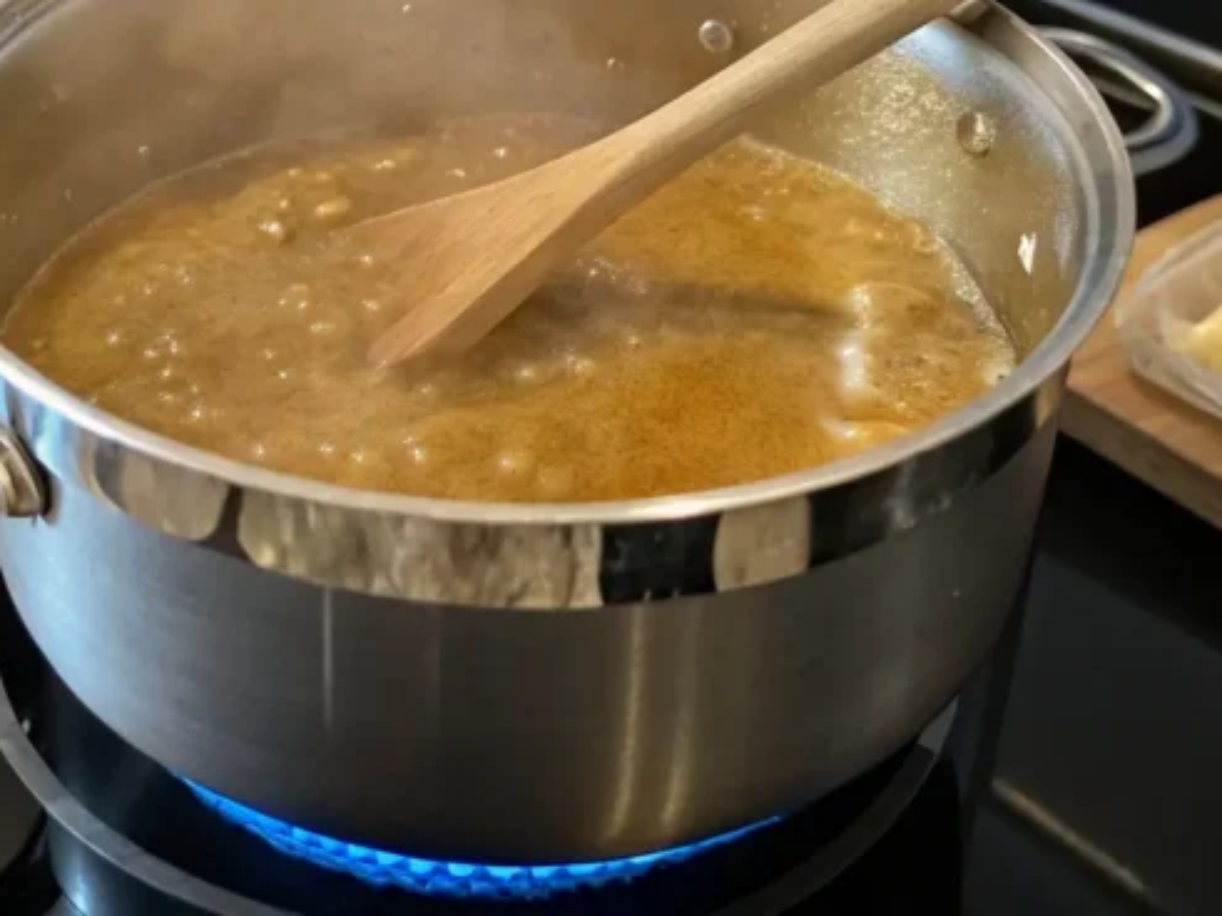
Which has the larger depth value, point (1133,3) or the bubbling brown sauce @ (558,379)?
point (1133,3)

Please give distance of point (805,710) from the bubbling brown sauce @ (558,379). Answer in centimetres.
roughly 12.9 cm

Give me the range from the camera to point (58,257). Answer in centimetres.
roughly 64.0 cm

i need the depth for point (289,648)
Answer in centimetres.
roughly 46.0 cm

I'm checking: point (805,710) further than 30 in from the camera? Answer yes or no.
no

